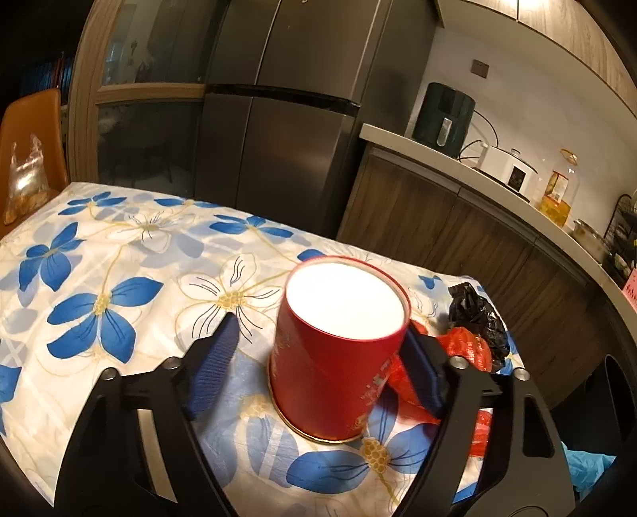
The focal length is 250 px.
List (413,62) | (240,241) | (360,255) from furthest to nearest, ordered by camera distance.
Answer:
(413,62)
(360,255)
(240,241)

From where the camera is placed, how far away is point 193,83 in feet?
2.674

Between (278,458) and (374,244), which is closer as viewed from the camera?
(278,458)

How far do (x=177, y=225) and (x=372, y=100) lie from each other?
0.667m

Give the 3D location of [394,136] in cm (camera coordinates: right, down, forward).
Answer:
(22.6, -33.8, 61.6)

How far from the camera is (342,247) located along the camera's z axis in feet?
1.051

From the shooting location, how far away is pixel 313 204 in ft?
2.366

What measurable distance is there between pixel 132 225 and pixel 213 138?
809 mm

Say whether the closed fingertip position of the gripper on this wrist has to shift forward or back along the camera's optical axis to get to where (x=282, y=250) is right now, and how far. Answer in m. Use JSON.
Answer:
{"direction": "forward", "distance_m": 0.122}

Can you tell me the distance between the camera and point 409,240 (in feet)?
2.380

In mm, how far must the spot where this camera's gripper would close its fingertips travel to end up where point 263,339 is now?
51

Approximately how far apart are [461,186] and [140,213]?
2.392 feet

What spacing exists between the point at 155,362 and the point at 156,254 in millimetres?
115

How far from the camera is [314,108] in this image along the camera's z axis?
1.953 feet

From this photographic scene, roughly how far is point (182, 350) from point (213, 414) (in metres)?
0.047

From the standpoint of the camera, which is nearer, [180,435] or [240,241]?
[180,435]

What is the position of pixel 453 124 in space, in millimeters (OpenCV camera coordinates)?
(540, -507, 740)

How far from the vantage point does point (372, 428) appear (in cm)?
11.8

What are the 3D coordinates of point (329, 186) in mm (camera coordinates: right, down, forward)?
(39, -198, 700)

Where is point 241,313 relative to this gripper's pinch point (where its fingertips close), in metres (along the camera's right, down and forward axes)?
(-0.055, 0.010, 0.040)

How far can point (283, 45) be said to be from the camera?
21.60 inches

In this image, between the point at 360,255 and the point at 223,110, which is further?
the point at 223,110

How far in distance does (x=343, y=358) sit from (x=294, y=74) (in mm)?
759

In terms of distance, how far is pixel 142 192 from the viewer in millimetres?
291

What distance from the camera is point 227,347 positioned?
9.9 centimetres

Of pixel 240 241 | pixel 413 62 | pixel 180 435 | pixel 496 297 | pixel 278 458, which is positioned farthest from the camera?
pixel 413 62

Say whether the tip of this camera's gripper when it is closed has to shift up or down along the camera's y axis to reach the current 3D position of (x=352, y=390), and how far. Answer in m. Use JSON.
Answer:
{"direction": "down", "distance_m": 0.021}
